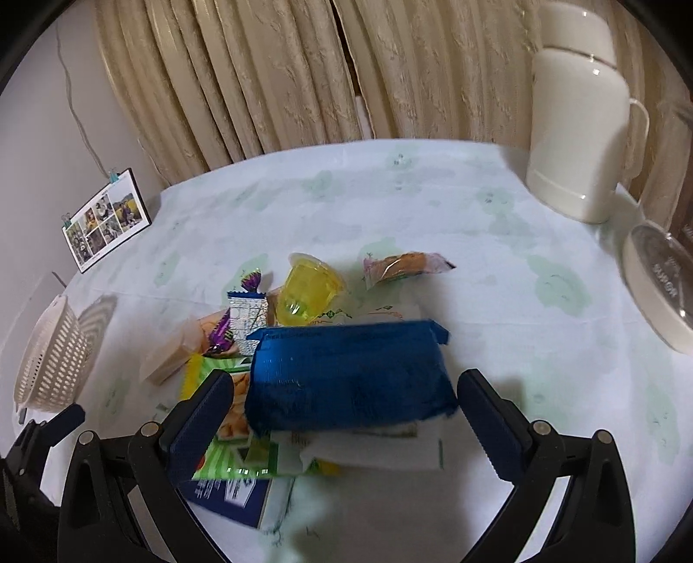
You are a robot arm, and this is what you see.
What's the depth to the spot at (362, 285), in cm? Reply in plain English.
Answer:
From the lens, the spot at (362, 285) is about 20.3 cm away.
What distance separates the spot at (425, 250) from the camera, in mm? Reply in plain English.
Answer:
Looking through the camera, the spot at (425, 250) is about 213 mm away.
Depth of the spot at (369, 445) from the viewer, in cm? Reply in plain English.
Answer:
From the viewpoint of this photo, the spot at (369, 445) is 10.7 cm away.
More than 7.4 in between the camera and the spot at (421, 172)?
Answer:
Yes.
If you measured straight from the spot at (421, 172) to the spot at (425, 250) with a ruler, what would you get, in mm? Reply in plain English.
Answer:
The spot at (421, 172) and the spot at (425, 250) sit about 154 mm from each other.
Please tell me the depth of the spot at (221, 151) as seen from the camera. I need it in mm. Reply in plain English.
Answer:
From where the picture was taken, the spot at (221, 151) is about 838 mm away.
